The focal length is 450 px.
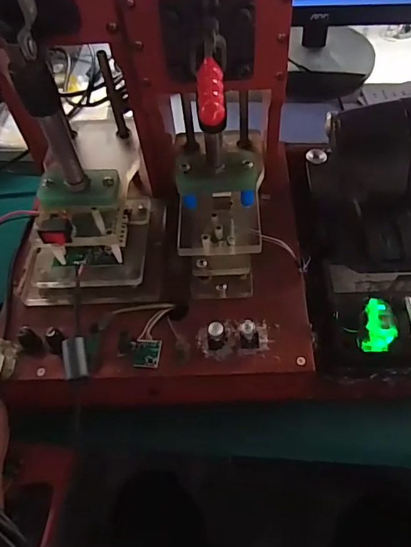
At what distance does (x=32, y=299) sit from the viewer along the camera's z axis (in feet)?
1.277

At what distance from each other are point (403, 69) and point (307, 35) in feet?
0.469

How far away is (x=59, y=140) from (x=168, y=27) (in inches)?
4.19

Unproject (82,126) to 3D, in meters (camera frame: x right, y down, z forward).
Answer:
(-0.111, -0.138, 0.412)

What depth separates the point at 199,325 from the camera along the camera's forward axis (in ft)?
1.211

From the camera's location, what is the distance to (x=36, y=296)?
39.3 cm

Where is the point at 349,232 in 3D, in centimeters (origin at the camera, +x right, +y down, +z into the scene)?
(13.4, -4.1, 40.9)

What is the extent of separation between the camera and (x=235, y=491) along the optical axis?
0.727 metres

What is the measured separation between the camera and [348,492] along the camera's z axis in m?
0.712

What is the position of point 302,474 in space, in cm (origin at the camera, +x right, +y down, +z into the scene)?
(15.6, 30.8, 73.5)

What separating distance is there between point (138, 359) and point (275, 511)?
498 mm

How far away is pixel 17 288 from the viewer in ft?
1.294

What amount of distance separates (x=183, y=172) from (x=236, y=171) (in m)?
0.040

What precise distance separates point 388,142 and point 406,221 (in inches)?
2.92

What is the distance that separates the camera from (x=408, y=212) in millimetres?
408

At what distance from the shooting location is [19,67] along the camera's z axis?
26.5 centimetres

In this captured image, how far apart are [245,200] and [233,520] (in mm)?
552

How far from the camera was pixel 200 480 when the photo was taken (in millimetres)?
727
